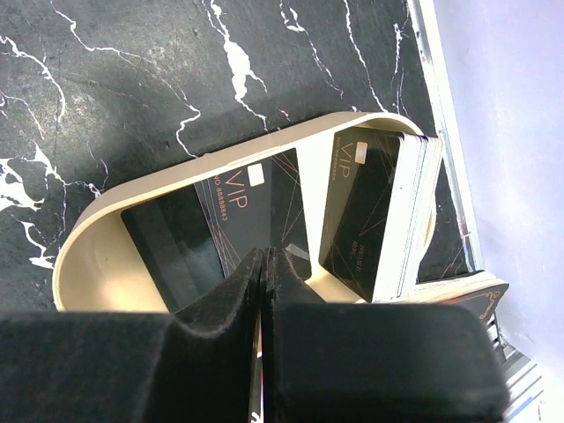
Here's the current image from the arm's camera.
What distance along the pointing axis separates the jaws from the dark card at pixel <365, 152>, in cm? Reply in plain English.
Along where the gripper points, the separation between its tips and the dark card at pixel <365, 152> is 5.5 cm.
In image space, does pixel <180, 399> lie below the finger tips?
Yes.
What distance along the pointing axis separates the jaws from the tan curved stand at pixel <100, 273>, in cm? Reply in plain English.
Along where the gripper points, the separation between its tips and the tan curved stand at pixel <100, 273> is 0.6 cm.
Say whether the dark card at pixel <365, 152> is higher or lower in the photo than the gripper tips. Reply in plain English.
In the photo, the dark card at pixel <365, 152> appears higher than the gripper tips.
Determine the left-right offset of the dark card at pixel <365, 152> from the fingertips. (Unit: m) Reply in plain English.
The side offset from the fingertips to the dark card at pixel <365, 152> works out to 0.052 m to the right.
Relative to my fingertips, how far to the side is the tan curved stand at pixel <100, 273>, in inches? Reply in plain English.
Relative to the jaws, the side-to-side position of the tan curved stand at pixel <100, 273> is 3.2 in to the left.
